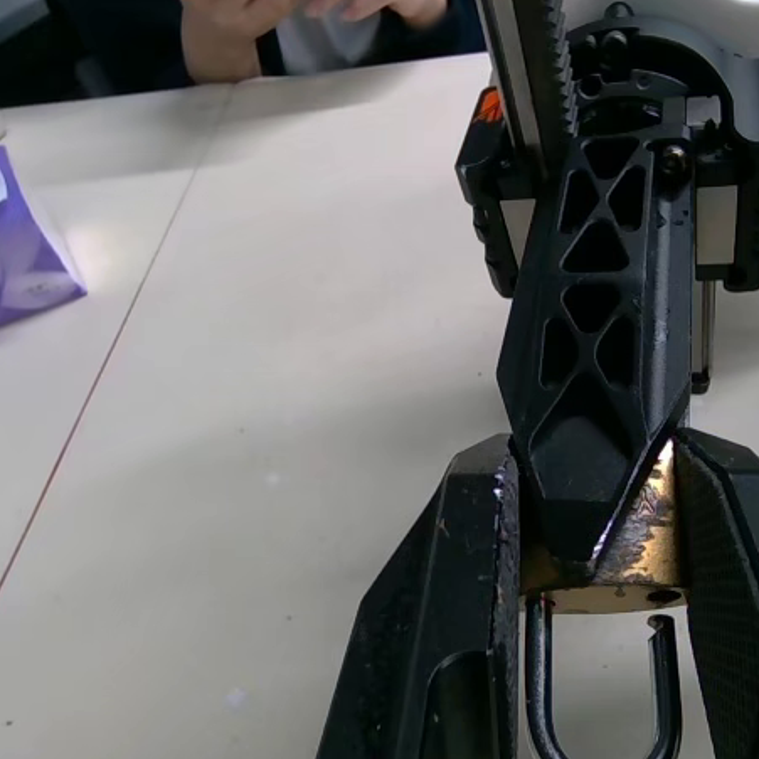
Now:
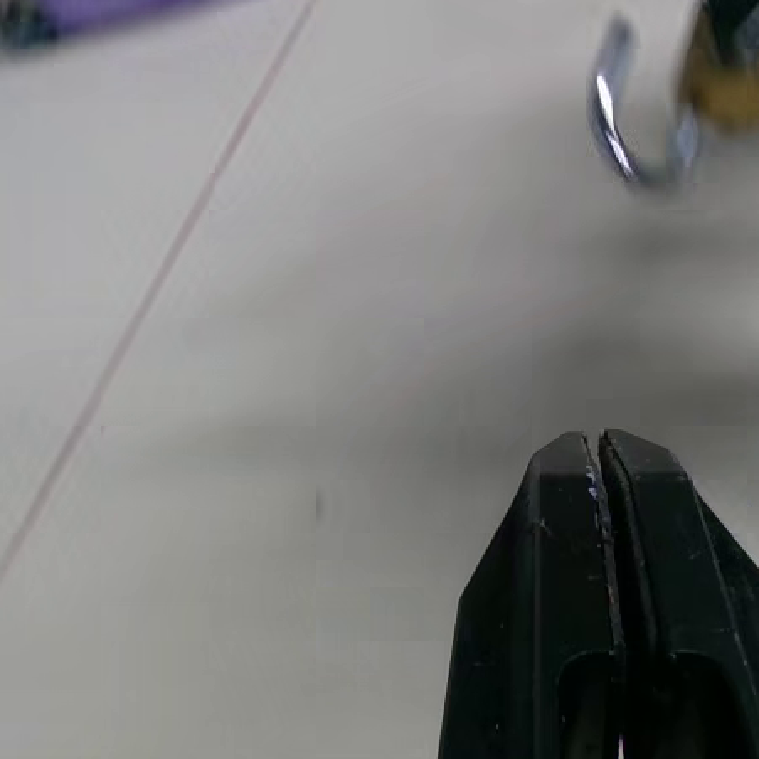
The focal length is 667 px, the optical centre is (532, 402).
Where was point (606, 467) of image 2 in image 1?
on the gripper
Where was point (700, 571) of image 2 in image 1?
on the gripper
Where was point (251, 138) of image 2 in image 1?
[68, 475]
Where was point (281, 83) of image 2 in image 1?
[101, 403]
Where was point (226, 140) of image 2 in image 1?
[39, 481]
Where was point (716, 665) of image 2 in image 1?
on the gripper
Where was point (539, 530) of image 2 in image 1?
on the gripper
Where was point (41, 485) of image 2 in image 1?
out of view
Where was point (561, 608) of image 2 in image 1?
on the gripper
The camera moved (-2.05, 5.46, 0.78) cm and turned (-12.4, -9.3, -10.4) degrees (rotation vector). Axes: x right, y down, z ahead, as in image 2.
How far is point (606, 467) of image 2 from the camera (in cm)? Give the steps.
Same point in image 1: it moves with the camera, so can't triangulate
Depth ~ 8.1 cm
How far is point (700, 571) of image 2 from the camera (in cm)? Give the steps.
Same point in image 1: it moves with the camera, so can't triangulate
Depth ~ 6.5 cm
